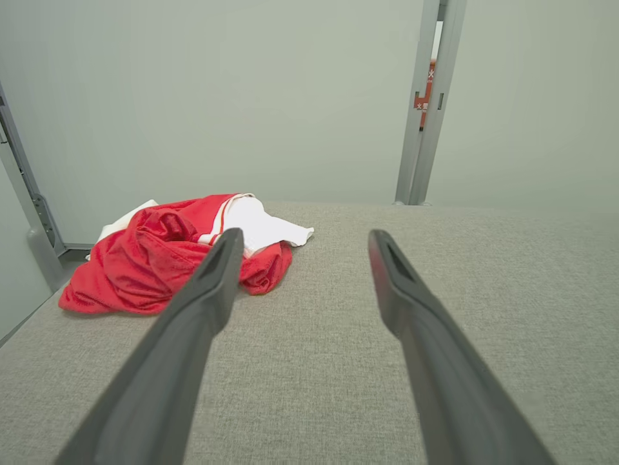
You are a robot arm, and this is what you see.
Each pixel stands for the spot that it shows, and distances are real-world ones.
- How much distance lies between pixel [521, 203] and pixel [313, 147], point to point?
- approx. 53.7 centimeters
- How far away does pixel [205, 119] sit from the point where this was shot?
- approx. 71.2 centimeters
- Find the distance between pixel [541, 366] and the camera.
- approx. 23.7 centimeters
